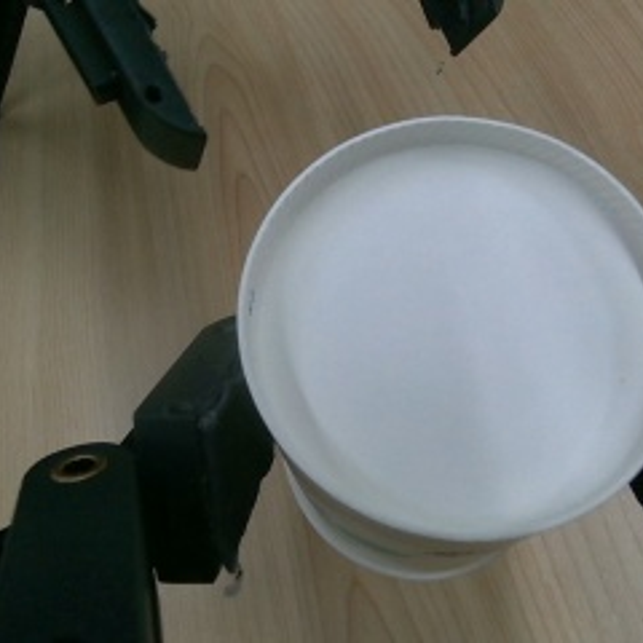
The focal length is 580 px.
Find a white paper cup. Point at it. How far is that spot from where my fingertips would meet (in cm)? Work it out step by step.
Where the fingertips would meet: pixel (435, 354), depth: about 11.2 cm
White paper cup: pixel (464, 320), depth: about 7.9 cm
Ahead = object depth - fingertip depth = 7.9 - 11.2 = -3.3 cm
Right of the fingertips: about 0.1 cm
Down from the fingertips: about -0.7 cm
Total distance = sqrt(ahead^2 + right^2 + down^2) = sqrt((-3.3)^2 + 0.1^2 + (-0.7)^2) = 3.4 cm
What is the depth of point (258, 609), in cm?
18.0
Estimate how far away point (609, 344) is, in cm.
7.8
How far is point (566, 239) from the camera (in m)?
0.082
